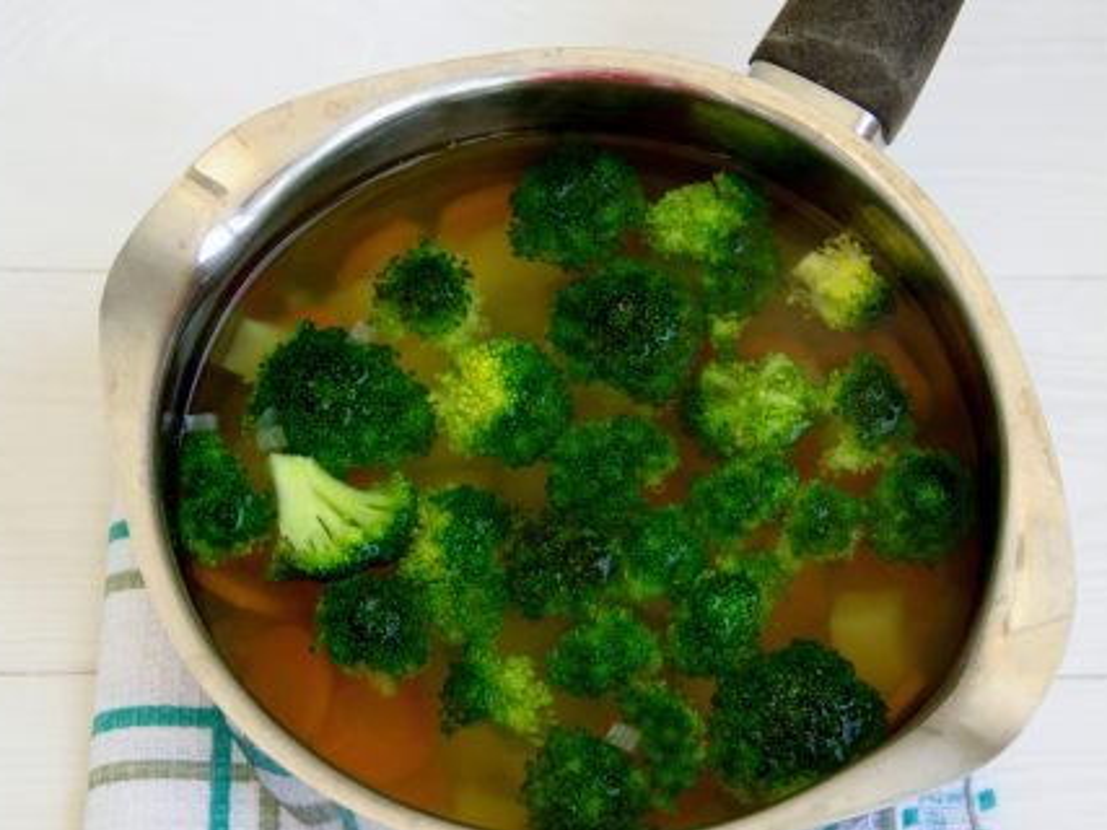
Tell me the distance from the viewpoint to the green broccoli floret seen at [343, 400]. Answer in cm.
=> Its depth is about 55.7 centimetres.
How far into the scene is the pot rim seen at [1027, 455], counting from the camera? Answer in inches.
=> It's roughly 20.4 inches from the lens.
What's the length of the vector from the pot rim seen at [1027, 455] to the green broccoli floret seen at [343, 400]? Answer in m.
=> Around 0.156 metres.
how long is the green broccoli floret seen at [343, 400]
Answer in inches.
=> 1.7 inches or so.
